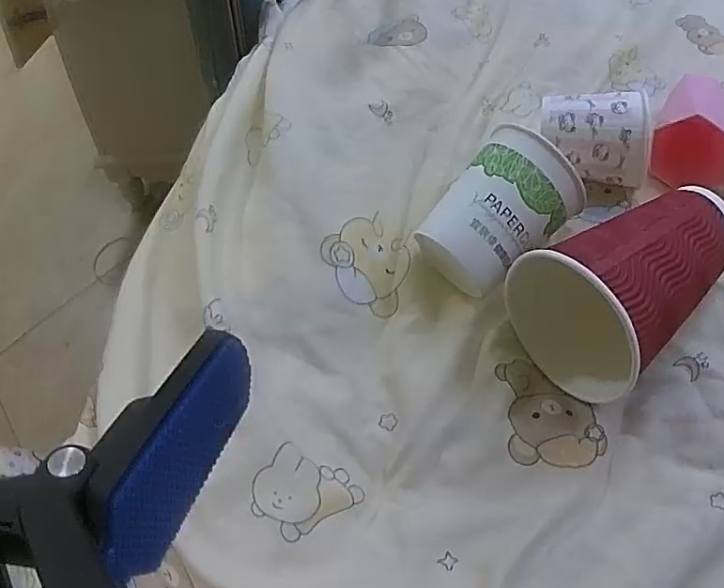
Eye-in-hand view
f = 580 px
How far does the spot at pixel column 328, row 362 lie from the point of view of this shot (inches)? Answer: Around 12.0 in
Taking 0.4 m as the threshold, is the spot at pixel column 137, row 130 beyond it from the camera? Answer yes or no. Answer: Yes
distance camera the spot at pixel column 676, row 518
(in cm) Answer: Around 23.1 cm
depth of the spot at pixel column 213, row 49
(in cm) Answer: Around 56.8 cm
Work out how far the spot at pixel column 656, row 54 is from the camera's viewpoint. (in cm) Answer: Around 46.4 cm
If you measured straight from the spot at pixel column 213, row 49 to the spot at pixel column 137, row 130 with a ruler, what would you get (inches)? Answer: Around 17.8 in
